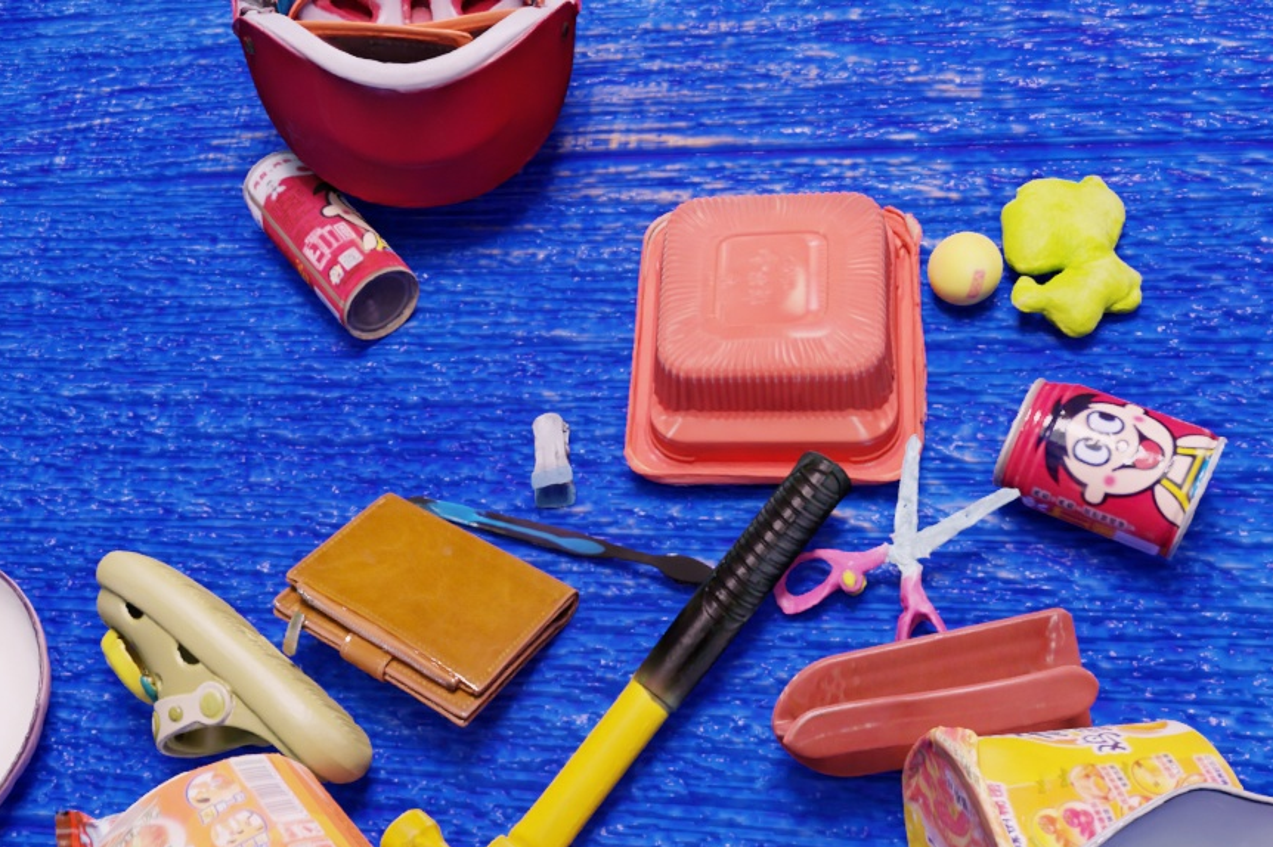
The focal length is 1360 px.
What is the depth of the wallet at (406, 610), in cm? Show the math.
Edge pixels: (300, 560), (517, 672)
True size across the line of sight ≈ 13.0 cm
Apparent size = √((517 − 300)² + (672 − 560)²) = 244 px
Distance = focal length × true size / apparent size = 1360 × 13.0 / 244 = 72.5 cm
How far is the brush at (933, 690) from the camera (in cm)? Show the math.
Edge pixels: (774, 733), (1081, 665)
True size across the line of sight ≈ 14.8 cm
Apparent size = √((1081 − 774)² + (733 − 665)²) = 314 px
Distance = focal length × true size / apparent size = 1360 × 14.8 / 314 = 64.1 cm
